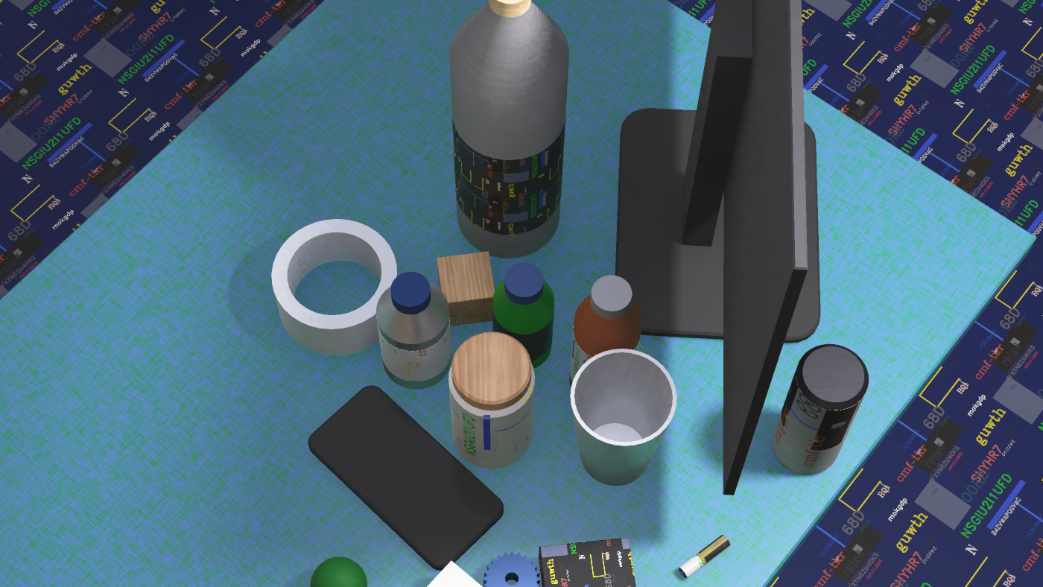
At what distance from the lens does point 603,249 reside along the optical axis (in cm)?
146.2

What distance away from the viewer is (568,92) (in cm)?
153.5

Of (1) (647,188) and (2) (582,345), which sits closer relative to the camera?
(2) (582,345)

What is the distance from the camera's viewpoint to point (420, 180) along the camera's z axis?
1491 millimetres

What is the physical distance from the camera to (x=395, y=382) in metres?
1.401

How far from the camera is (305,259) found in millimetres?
1428

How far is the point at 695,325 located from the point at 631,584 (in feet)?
0.766

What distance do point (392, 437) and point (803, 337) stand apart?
0.344m

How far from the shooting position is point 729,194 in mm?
1337

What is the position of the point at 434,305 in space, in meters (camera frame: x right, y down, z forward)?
(-0.066, 0.009, 1.323)

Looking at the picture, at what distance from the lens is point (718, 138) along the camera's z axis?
1.306 m

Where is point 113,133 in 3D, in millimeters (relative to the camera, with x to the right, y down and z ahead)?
(-585, -229, 2484)

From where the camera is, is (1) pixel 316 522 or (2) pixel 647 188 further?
(2) pixel 647 188

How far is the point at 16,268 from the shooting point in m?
2.380

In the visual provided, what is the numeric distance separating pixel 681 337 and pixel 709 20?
125.7 cm

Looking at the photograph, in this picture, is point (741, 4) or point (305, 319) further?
point (305, 319)

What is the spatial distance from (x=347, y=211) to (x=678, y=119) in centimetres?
29.9
